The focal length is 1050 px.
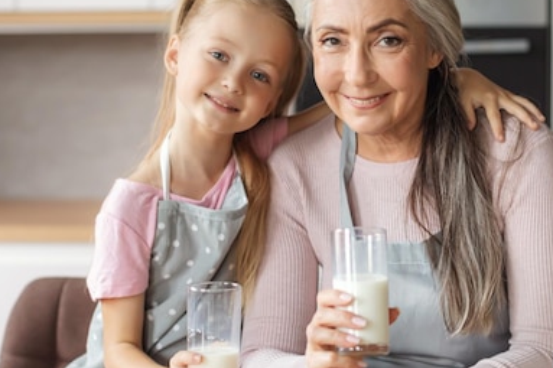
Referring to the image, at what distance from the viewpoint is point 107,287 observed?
5.26 ft

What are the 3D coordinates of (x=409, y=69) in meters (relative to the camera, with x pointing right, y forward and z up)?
(0.20, 1.56, 0.17)

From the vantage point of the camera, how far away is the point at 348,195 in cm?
168

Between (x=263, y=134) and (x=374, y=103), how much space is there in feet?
1.09

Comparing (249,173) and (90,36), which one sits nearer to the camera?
(249,173)

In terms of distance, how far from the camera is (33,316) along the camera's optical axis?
1946mm

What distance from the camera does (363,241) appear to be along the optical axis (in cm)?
117

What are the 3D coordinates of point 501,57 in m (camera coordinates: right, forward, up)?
(0.60, 2.76, 0.34)

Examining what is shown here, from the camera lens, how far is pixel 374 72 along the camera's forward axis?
1.55 metres

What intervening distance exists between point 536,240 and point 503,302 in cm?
11

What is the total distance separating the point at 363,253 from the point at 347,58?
460 mm

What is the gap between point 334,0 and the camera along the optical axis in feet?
5.08

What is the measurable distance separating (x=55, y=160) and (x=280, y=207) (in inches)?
83.0

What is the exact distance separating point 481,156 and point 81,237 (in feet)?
5.09

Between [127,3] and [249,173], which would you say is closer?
[249,173]

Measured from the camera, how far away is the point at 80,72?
358 centimetres

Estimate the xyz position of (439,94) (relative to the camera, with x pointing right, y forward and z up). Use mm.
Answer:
(265, 1693, 145)

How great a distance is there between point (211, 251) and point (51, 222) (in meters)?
1.42

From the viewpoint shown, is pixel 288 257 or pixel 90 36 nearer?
pixel 288 257

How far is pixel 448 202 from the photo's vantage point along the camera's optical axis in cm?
159

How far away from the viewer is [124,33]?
11.7 ft
